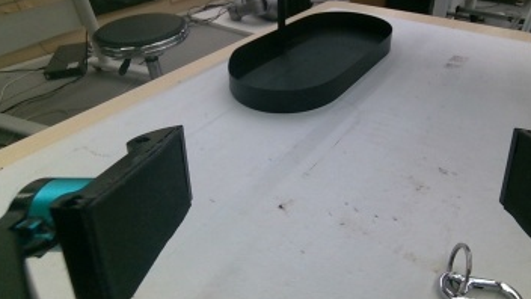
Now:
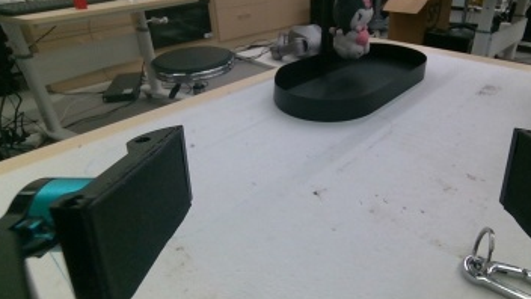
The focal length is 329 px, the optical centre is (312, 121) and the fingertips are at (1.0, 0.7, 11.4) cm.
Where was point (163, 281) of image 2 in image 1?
out of view
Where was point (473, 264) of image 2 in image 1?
[449, 282]
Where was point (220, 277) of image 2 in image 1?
out of view
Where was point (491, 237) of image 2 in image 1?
[466, 255]
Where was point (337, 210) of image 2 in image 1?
[305, 226]
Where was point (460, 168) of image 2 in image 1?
[432, 161]
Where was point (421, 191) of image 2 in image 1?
[393, 193]
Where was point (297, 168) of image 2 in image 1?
[260, 176]
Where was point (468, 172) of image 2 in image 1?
[440, 166]
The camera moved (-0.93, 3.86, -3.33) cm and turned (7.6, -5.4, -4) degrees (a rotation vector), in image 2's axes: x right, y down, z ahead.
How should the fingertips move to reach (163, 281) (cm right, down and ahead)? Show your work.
Match in image 1: out of view, so can't triangulate
Depth by eye ≈ 20.8 cm
Right of the camera = (x - centre x) * depth / focal length = (163 - 312) * 20.8 / 329 = -9.4 cm
Down from the camera = (y - centre y) * depth / focal length = (281 - 121) * 20.8 / 329 = 10.1 cm
From the fingertips = (right, down, depth) - fingertips = (-9.4, 10.1, 20.8) - (1.0, 0.7, 11.4) = (-10.4, 9.4, 9.4) cm
Would closing now pinch that exact spot? no
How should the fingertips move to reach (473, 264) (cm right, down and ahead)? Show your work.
Match in image 1: (449, 282)
Lens distortion: small
Without the rotation = (449, 282) rotated by (-7.6, 5.4, 4) degrees = (486, 362)
Disparity in y = 362 - 264 = 98 px
Pixels from centre = 362 - 121 = 241 px
Depth = (focal length * move down - pixels from centre * move ahead) / disparity = (329 * 3.86 - 241 * (-3.33)) / 98 = (1269.94 - (-802.53)) / 98 = 2072.47 / 98 = 21.1 cm
Right of the camera = (x - centre x) * depth / focal length = (473 - 312) * 21.1 / 329 = 10.3 cm
Down from the camera = (y - centre y) * depth / focal length = (264 - 121) * 21.1 / 329 = 9.2 cm
From the fingertips = (right, down, depth) - fingertips = (10.3, 9.2, 21.1) - (1.0, 0.7, 11.4) = (9.3, 8.5, 9.7) cm
Would closing now pinch that exact spot? no
